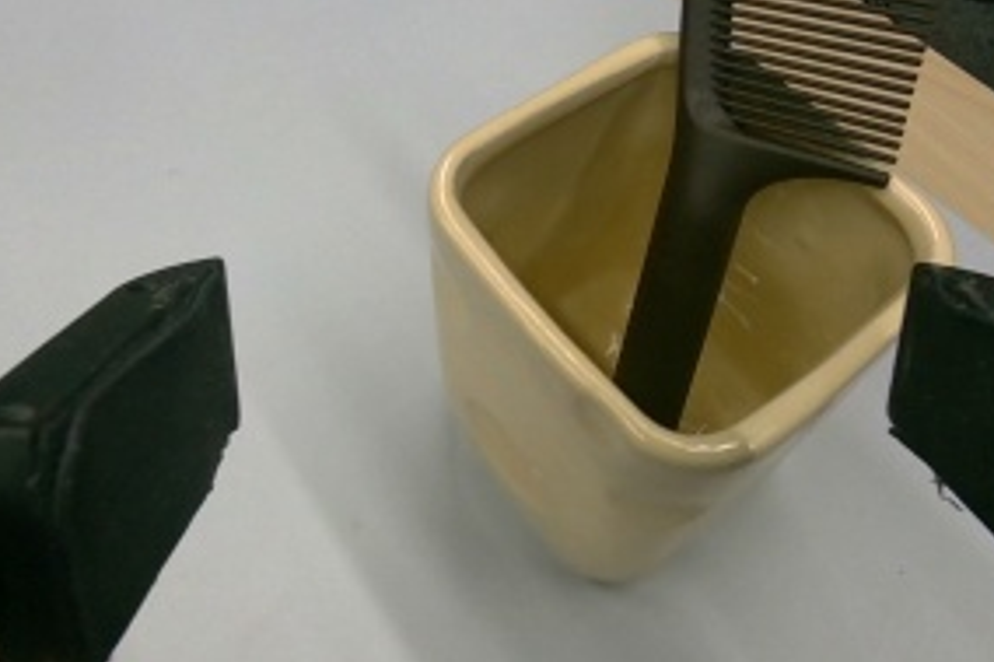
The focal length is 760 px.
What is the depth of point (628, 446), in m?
0.121
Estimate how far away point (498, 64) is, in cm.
32.3
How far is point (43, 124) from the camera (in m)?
0.300
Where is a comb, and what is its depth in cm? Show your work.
Position in the image: (764, 117)
Edge pixels: (681, 83), (899, 149)
Size in the image = √((899 - 681)² + (149 - 83)²) = 228 px
Real size ≈ 4.4 cm
Depth = focal length · real size / size in the image = 760 · 4.4 / 228 = 14.7 cm
